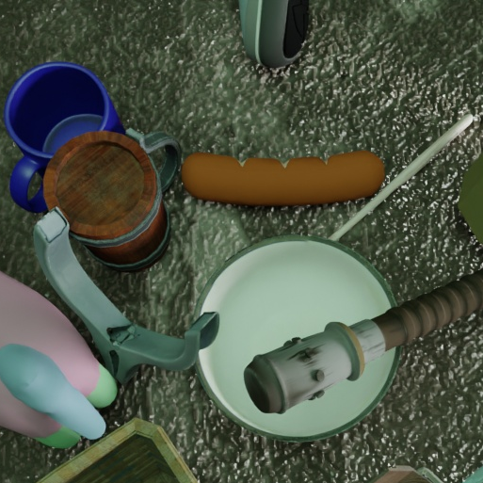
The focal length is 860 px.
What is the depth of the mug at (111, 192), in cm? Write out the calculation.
Endpoints: (111, 131), (112, 268)
Actual size ≈ 10.5 cm
Apparent size = √((112 − 111)² + (268 − 131)²) = 137 px
Depth = focal length × actual size ÷ apparent size = 860 × 10.5 ÷ 137 = 65.9 cm
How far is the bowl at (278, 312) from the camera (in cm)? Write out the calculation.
Endpoints: (297, 235), (297, 441)
Actual size ≈ 15.6 cm
Apparent size = 441 − 235 = 206 px
Depth = focal length × actual size ÷ apparent size = 860 × 15.6 ÷ 206 = 65.1 cm
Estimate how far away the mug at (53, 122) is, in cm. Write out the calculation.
Endpoints: (9, 189), (107, 91)
Actual size ≈ 11.0 cm
Apparent size = √((107 − 9)² + (189 − 91)²) = 139 px
Depth = focal length × actual size ÷ apparent size = 860 × 11.0 ÷ 139 = 68.1 cm
